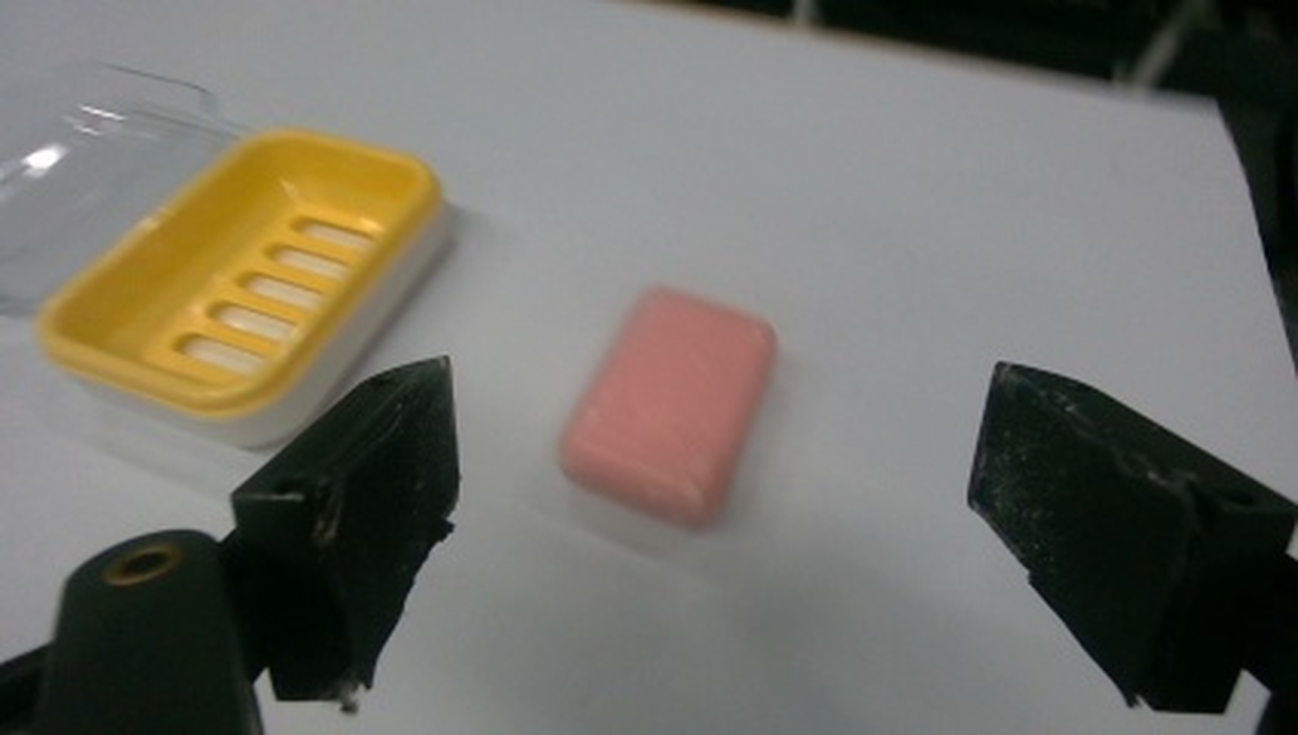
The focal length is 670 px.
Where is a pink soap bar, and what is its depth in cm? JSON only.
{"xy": [656, 433], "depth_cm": 20.4}
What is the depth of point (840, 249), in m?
0.30
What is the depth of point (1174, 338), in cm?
26.9
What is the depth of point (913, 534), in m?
0.22
